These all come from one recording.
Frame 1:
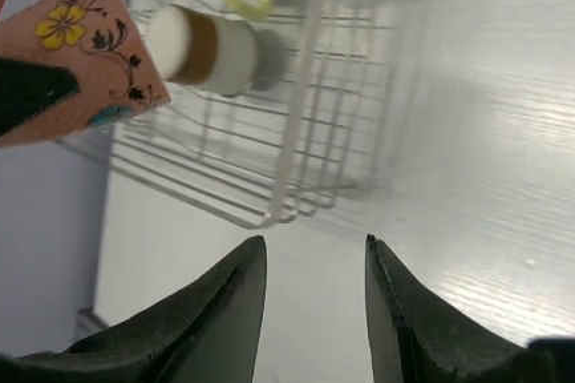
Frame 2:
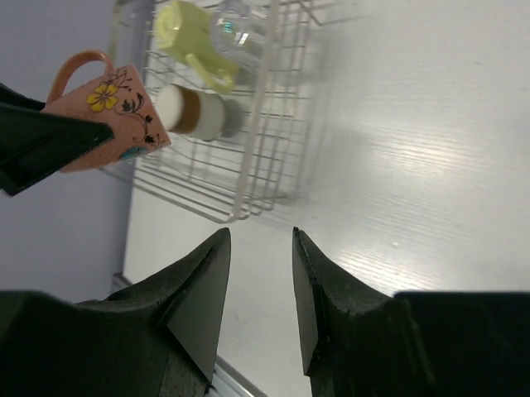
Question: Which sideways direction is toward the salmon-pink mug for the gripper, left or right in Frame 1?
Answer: left

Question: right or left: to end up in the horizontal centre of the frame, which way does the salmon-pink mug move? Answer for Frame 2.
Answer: right

